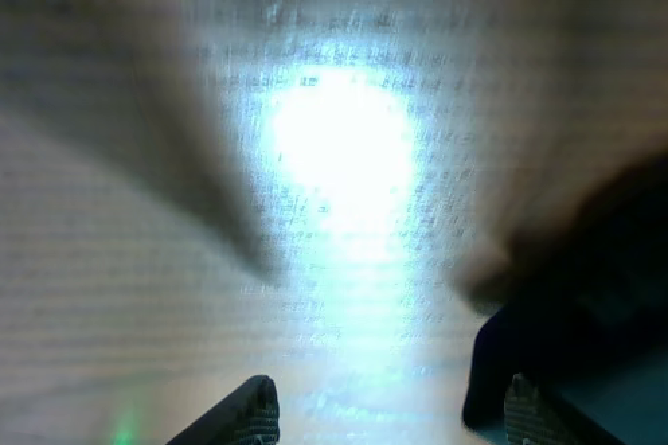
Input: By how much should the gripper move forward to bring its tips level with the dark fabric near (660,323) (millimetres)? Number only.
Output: 12
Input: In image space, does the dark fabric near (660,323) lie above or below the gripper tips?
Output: above
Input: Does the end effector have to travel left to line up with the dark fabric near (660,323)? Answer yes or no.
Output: no
